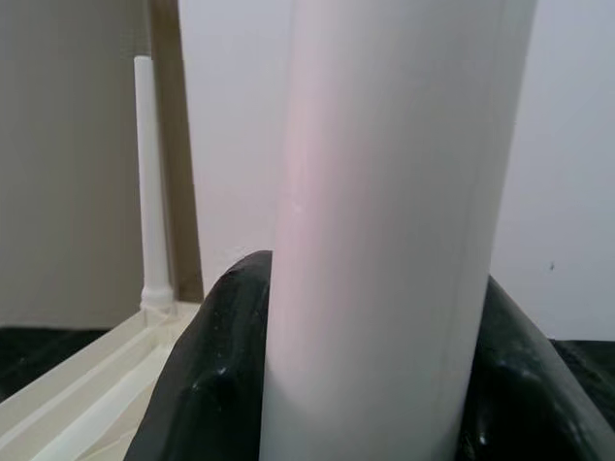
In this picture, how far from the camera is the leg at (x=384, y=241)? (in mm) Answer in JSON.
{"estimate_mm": 55}

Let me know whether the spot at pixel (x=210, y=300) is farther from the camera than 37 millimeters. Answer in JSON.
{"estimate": true}

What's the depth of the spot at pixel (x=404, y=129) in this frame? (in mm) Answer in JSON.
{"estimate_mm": 56}

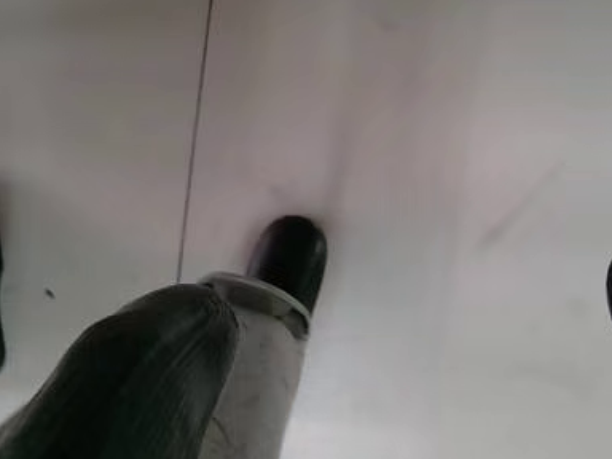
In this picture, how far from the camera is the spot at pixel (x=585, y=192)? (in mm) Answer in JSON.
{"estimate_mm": 607}

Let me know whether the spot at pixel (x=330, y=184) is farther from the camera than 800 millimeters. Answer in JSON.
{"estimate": false}

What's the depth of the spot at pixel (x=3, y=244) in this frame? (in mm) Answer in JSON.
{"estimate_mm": 630}

